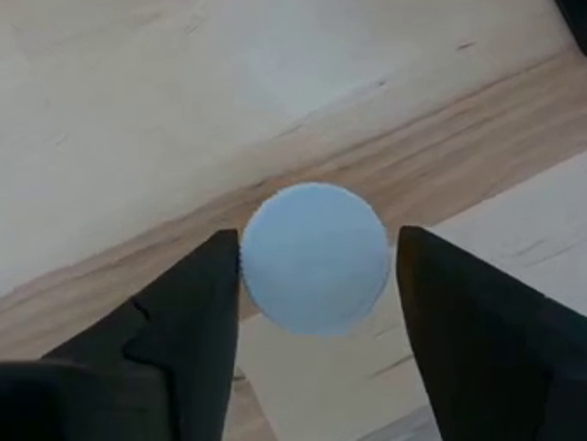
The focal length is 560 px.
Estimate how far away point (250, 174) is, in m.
0.163
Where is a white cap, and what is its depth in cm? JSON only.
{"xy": [317, 257], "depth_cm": 10.1}
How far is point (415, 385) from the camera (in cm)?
16.0
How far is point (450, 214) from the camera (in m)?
0.162
